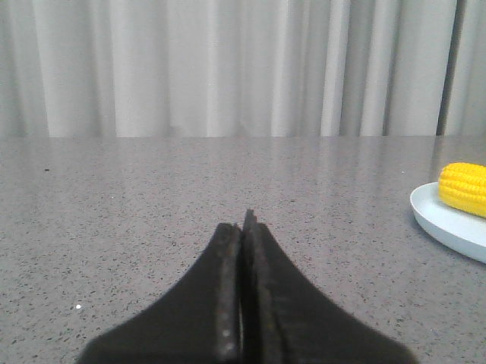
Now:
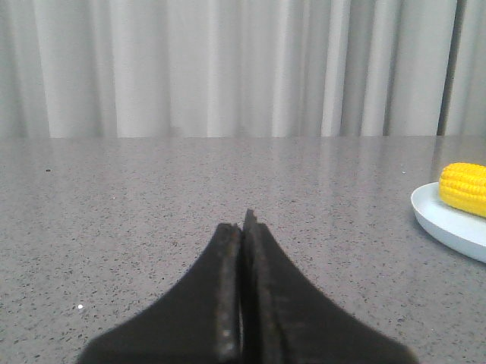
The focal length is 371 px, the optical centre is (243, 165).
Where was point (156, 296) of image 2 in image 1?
[154, 296]
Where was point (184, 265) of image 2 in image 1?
[182, 264]
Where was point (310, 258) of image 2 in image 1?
[309, 258]
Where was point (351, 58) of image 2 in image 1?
[351, 58]
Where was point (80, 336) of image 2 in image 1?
[78, 336]
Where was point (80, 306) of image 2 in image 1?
[78, 306]
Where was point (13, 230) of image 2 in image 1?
[11, 229]
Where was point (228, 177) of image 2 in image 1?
[228, 177]
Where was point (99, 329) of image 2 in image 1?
[98, 329]
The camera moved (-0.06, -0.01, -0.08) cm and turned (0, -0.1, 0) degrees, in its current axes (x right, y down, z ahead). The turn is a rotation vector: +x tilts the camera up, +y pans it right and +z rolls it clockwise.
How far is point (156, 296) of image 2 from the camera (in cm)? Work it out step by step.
Same point in image 1: (154, 296)
Lens distortion: small
Without the rotation = (154, 296) rotated by (0, 0.1, 0) degrees = (155, 296)
Disparity in x = 155 − 156 = -1 px, too small to triangulate
Estimated depth ≈ 26.7 cm
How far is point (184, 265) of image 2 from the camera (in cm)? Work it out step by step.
Same point in image 1: (182, 264)
Lens distortion: small
Without the rotation = (182, 264) rotated by (0, 0.1, 0) degrees = (183, 264)
Disparity in x = 183 − 184 = -1 px, too small to triangulate
Estimated depth ≈ 30.5 cm
